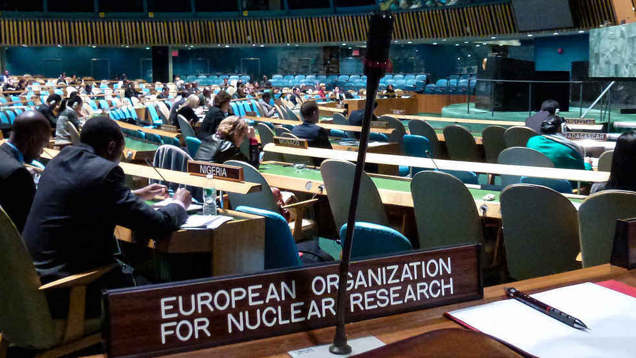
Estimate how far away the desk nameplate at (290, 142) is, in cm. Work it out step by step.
Edges: (273, 140), (307, 143)
Real size ≈ 30.5 cm
Size in the image = √((307 - 273)² + (143 - 140)²) = 34 px
Focal length ≈ 590 px
Depth = focal length · real size / size in the image = 590 · 30.5 / 34 = 529.3 cm
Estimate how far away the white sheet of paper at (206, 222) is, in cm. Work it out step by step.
Edges: (186, 219), (232, 219)
Real size ≈ 21.1 cm
Size in the image = 232 - 186 = 46 px
Depth = focal length · real size / size in the image = 590 · 21.1 / 46 = 270.6 cm
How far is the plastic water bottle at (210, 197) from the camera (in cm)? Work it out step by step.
Edges: (210, 173), (210, 215)
Real size ≈ 21.2 cm
Size in the image = 215 - 173 = 42 px
Depth = focal length · real size / size in the image = 590 · 21.2 / 42 = 297.8 cm
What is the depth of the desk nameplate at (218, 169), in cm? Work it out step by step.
Edges: (187, 166), (243, 175)
Real size ≈ 30.2 cm
Size in the image = √((243 - 187)² + (175 - 166)²) = 57 px
Depth = focal length · real size / size in the image = 590 · 30.2 / 57 = 312.6 cm
